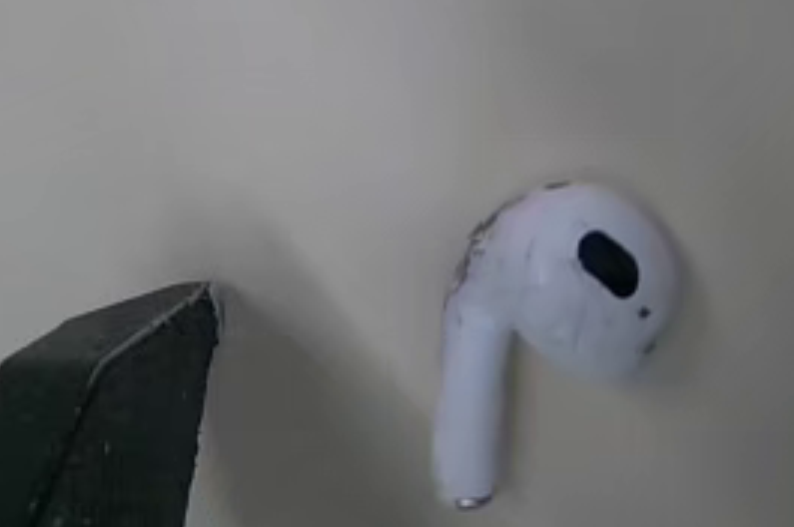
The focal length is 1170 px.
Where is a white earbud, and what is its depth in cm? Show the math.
Pixel: (537, 327)
Edge pixels: (436, 406), (652, 216)
Span in pixels = sqrt((652 - 436)^2 + (406 - 216)^2) = 288 px
Physical span ≈ 2.5 cm
Distance from the camera = focal length * physical span / span in pixels = 1170 * 2.5 / 288 = 10.2 cm
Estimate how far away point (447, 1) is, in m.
0.099
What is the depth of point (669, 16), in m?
0.098
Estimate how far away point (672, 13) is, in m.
0.098
